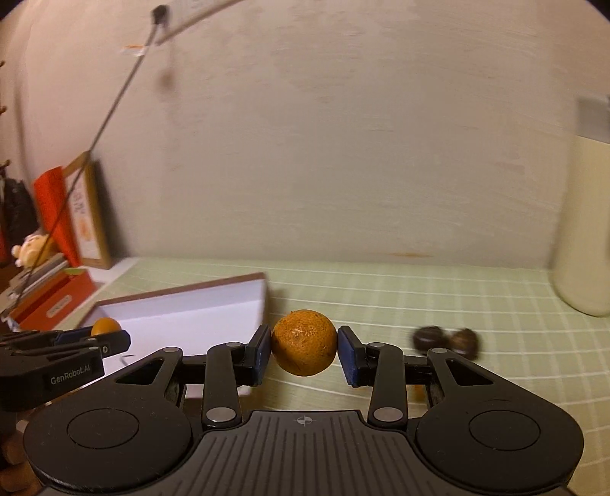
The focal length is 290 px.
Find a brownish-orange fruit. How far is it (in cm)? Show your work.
Position in the image: (304, 338)
Edges: (304, 309), (304, 376)
Span in pixels = 376 - 309 = 67 px
Real span ≈ 3.2 cm
Distance = focal length × real span / span in pixels = 290 × 3.2 / 67 = 13.9 cm
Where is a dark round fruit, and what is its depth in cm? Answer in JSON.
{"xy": [426, 338], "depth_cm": 26.0}
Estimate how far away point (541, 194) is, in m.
0.306
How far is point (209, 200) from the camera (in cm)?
53.9
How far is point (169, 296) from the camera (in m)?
0.410
